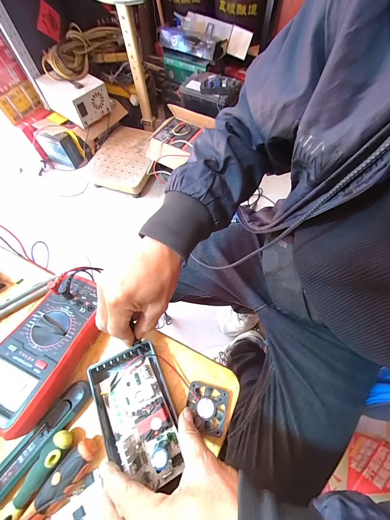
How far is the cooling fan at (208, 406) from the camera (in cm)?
27.6
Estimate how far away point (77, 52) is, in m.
0.927
